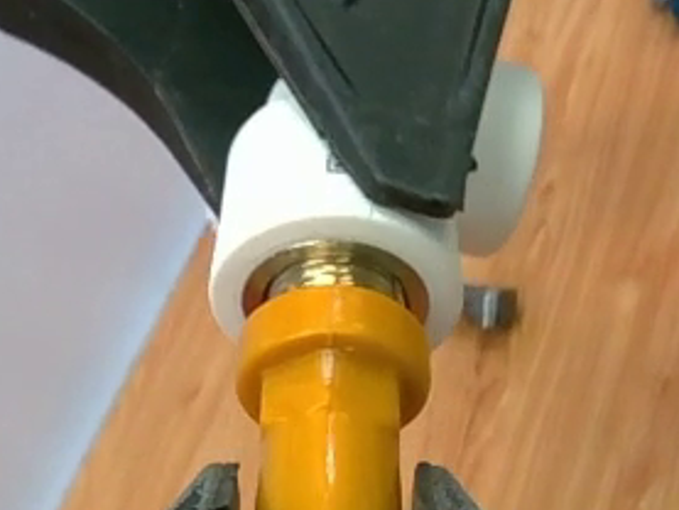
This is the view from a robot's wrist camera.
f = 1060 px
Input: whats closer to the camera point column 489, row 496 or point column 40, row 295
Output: Point column 489, row 496.
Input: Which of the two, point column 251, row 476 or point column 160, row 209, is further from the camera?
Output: Point column 160, row 209.
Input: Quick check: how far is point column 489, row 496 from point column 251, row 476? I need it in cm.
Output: Approx. 17.1 centimeters.
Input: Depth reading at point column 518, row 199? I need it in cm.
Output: Approx. 17.4 centimeters.
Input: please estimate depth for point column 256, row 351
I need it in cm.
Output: Approx. 14.3 centimeters.
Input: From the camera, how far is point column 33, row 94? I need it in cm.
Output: Approx. 81.8 centimeters.
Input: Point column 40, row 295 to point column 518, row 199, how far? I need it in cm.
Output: Approx. 67.0 centimeters.
